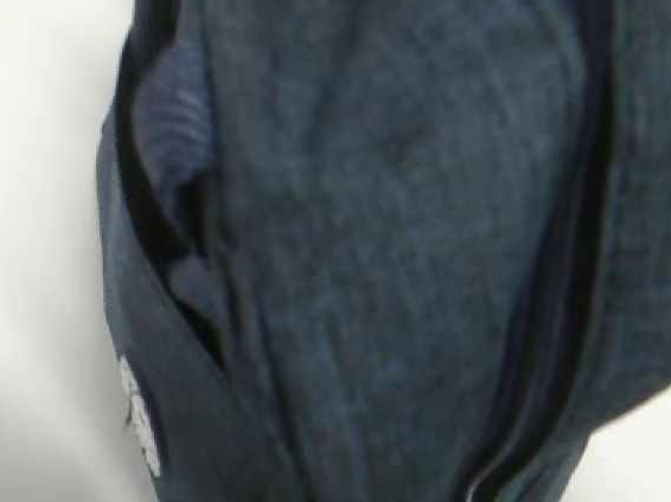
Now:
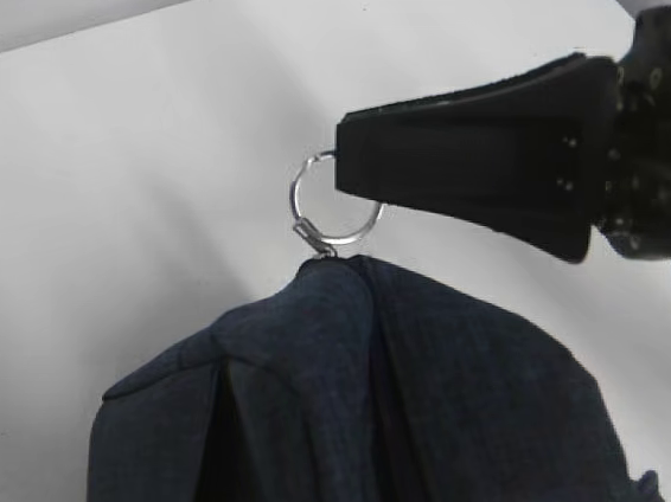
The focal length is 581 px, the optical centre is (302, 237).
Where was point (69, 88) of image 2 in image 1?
out of view
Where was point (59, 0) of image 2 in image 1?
out of view
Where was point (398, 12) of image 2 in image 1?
out of view
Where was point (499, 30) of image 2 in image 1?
out of view
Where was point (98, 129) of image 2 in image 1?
out of view
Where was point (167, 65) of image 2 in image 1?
out of view
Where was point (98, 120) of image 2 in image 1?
out of view
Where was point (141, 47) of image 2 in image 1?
out of view
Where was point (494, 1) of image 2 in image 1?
out of view
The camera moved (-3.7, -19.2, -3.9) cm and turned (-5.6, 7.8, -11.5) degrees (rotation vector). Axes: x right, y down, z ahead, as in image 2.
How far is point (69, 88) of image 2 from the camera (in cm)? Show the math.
Match in image 1: out of view, so can't triangulate
Depth ≈ 39.3 cm
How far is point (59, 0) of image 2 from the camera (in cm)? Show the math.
Match in image 1: out of view, so can't triangulate
Depth ≈ 36.5 cm
